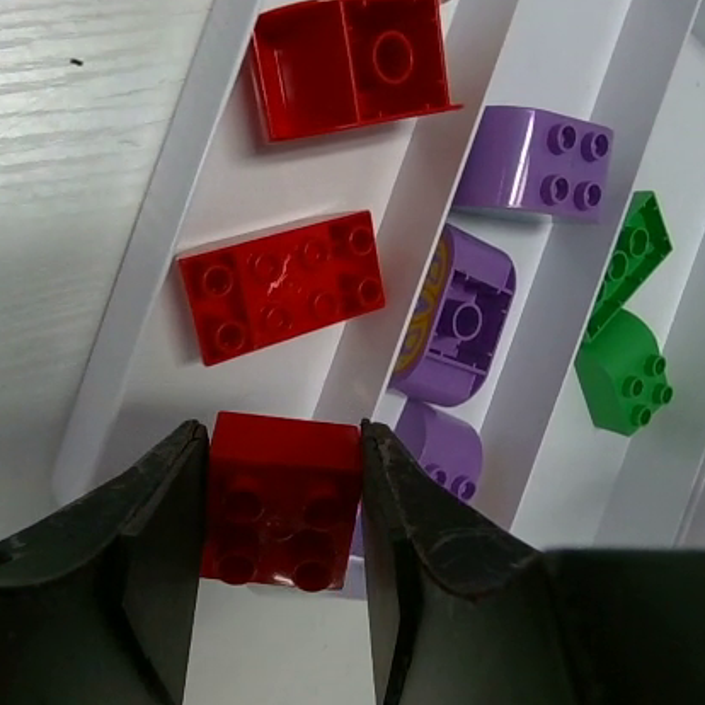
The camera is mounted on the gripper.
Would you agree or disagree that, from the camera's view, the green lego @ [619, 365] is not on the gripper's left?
Agree
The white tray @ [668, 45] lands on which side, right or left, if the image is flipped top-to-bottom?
Right
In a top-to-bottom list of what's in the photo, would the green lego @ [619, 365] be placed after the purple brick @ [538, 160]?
Yes
